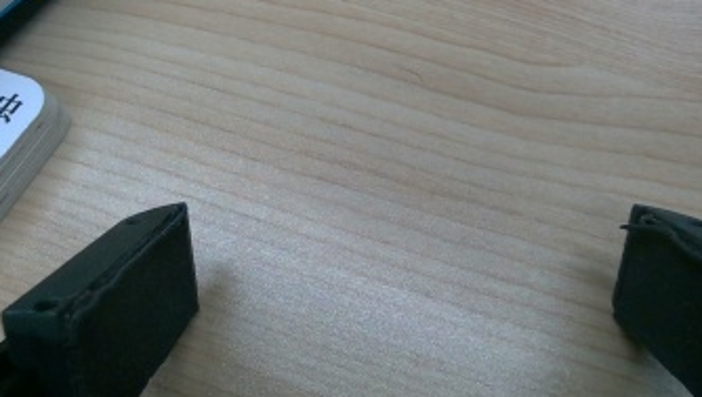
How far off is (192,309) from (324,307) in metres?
0.03

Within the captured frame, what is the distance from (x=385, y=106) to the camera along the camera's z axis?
0.12 m

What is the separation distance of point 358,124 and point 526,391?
73mm

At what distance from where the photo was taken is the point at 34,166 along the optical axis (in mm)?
114

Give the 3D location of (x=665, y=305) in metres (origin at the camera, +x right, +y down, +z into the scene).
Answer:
(0.052, 0.018, 0.074)

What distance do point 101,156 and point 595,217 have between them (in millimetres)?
123

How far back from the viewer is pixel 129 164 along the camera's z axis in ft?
0.38

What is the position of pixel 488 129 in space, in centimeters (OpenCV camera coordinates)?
(3.6, -1.8, 11.8)

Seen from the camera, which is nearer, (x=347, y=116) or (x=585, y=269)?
(x=585, y=269)

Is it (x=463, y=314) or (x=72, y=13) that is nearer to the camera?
(x=463, y=314)

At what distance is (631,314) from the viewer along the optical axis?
8.3 cm

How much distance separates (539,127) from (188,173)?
9.1 centimetres

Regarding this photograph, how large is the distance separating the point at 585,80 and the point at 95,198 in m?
0.13

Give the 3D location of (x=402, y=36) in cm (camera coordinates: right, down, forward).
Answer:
(1.5, -4.8, 13.3)

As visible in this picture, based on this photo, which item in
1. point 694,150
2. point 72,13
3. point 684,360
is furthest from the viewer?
point 72,13

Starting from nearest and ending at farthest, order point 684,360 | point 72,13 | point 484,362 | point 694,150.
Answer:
point 684,360 → point 484,362 → point 694,150 → point 72,13

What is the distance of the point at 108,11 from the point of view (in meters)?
0.14

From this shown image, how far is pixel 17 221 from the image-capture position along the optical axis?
0.11 meters

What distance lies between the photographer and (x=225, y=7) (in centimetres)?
14.0

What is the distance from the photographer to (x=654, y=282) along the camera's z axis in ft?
0.25

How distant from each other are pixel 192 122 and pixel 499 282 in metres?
0.09

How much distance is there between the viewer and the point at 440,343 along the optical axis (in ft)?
0.31

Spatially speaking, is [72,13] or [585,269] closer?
[585,269]
